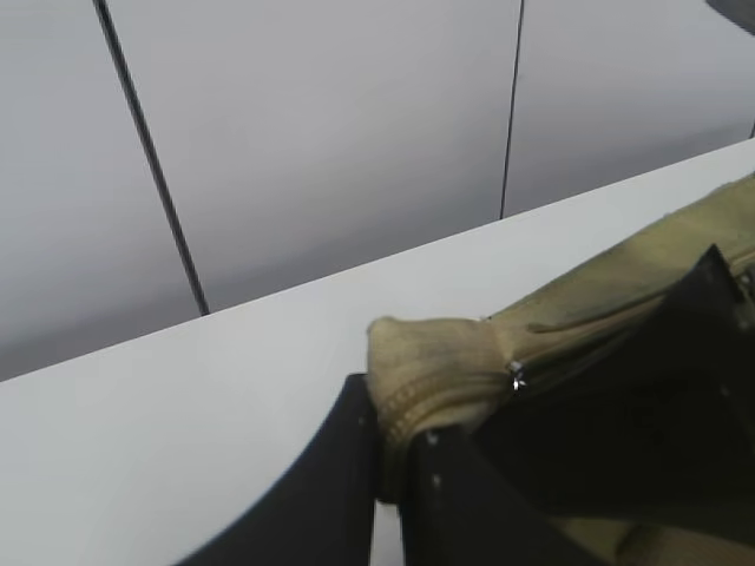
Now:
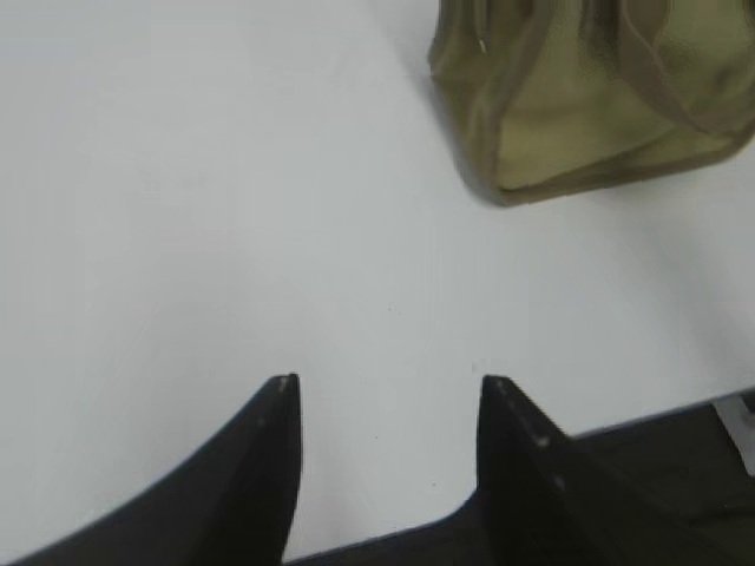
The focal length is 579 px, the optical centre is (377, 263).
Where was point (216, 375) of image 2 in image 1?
out of view
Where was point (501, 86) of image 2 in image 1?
out of view
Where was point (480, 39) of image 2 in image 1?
out of view
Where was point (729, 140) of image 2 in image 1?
out of view
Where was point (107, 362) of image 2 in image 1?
out of view
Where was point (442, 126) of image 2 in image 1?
out of view
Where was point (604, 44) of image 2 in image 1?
out of view
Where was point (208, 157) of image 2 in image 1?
out of view
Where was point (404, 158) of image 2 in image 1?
out of view
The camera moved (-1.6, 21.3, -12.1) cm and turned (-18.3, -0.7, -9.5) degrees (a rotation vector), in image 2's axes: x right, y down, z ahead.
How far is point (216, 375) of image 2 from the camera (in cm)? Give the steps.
Same point in image 1: out of view, so can't triangulate
Estimated depth ~ 33.0 cm
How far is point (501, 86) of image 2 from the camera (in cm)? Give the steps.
Same point in image 1: out of view, so can't triangulate
Estimated depth ~ 35.0 cm
